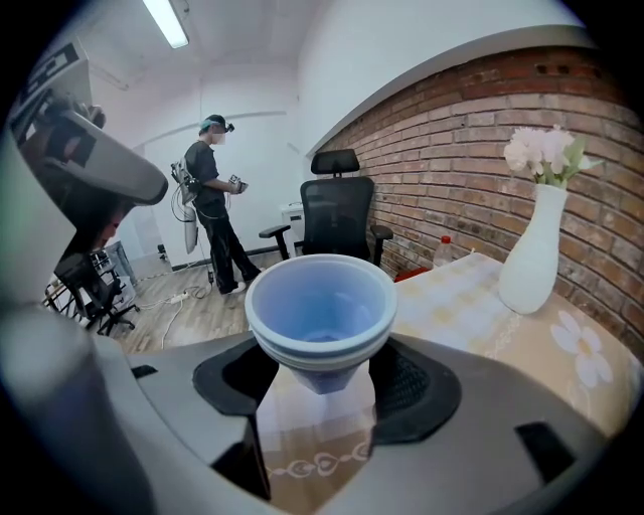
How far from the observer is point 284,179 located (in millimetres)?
2089

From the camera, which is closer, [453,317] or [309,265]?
[309,265]

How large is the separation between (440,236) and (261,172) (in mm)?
2281

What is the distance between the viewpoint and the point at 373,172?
93.0 centimetres

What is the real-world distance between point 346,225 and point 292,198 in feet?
5.073

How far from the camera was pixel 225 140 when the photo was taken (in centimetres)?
161.1

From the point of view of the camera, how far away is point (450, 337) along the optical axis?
0.146 metres

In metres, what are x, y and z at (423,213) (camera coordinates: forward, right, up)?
(0.653, 0.489, 0.212)

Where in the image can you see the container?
(320,308)

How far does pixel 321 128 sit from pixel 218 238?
1.441 metres

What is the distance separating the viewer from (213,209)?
1.141 metres

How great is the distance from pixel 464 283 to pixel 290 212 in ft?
4.717

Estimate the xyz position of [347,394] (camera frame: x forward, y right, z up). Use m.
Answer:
(0.113, 0.023, -0.129)

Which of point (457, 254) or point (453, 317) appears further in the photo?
point (457, 254)

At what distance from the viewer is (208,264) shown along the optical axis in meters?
2.183

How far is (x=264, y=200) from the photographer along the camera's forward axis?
2123mm

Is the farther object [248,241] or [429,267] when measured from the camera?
[248,241]

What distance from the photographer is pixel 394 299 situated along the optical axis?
0.062 m
